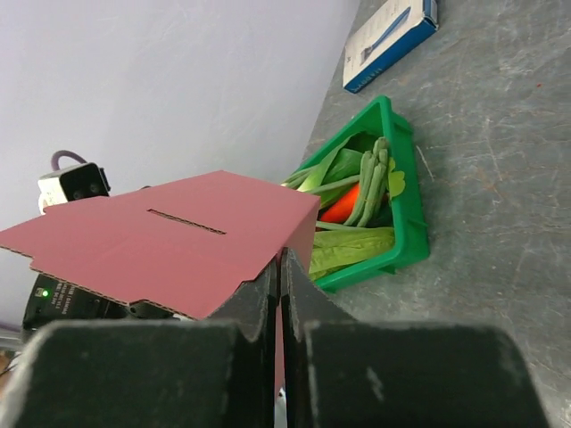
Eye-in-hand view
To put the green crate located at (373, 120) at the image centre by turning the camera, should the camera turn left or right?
Right.
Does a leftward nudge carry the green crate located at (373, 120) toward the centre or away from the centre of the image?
Toward the centre.
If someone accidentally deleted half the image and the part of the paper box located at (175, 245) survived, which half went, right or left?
Right.
